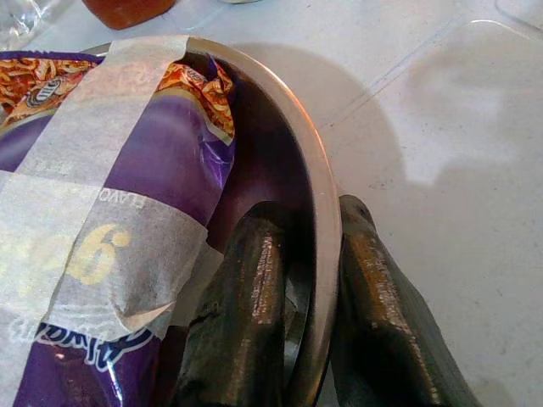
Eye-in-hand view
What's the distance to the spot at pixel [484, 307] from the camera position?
About 0.086 m.
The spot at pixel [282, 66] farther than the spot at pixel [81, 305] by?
The spot at pixel [282, 66] is farther by 0.068 m.
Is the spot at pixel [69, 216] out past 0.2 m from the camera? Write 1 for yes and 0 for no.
0
